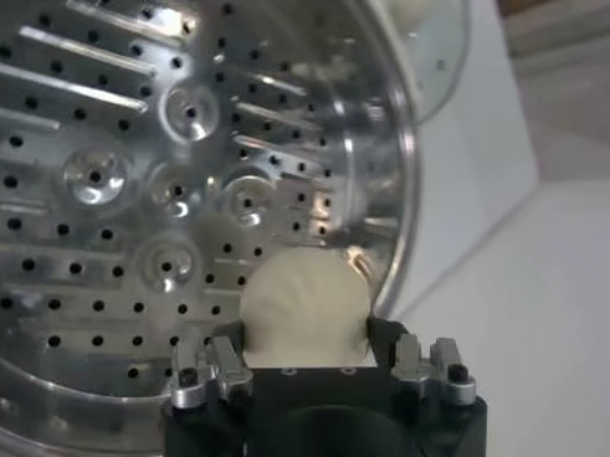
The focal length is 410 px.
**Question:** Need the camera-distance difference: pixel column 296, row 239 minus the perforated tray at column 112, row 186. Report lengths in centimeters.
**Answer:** 6.5

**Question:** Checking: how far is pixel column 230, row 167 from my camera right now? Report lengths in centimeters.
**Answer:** 28.6

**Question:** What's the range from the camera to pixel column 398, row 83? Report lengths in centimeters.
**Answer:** 26.6

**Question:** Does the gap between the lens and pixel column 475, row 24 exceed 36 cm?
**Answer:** Yes

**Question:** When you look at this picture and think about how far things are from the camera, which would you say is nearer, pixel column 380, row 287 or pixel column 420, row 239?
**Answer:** pixel column 380, row 287

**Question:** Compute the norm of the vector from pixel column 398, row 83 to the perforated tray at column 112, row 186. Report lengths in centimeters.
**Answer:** 19.2

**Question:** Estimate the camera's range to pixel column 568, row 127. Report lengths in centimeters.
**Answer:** 87.5

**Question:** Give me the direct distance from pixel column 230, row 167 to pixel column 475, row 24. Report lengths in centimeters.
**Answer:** 50.2

